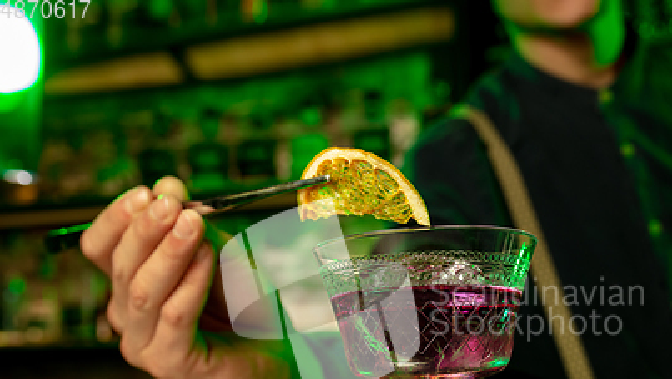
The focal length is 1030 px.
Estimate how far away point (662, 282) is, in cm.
77.7
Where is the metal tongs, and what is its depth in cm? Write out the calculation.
Location: (197, 206)
Edges: (47, 242), (327, 179)
Span in pixels = √((327 − 47)² + (242 − 179)²) = 287 px
Actual span ≈ 14.8 cm
Distance = focal length × actual span ÷ span in pixels = 1030 × 14.8 ÷ 287 = 53.1 cm
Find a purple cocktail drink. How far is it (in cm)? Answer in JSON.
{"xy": [429, 348], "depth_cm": 44.8}
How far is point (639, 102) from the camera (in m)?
0.835
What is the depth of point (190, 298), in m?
0.516
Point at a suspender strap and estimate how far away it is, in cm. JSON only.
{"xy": [557, 313], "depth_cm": 76.3}
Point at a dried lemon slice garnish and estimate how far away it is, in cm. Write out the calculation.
Location: (359, 189)
Edges: (302, 177), (424, 202)
Span in pixels = √((424 − 302)² + (202 − 177)²) = 125 px
Actual span ≈ 6.0 cm
Distance = focal length × actual span ÷ span in pixels = 1030 × 6.0 ÷ 125 = 49.4 cm
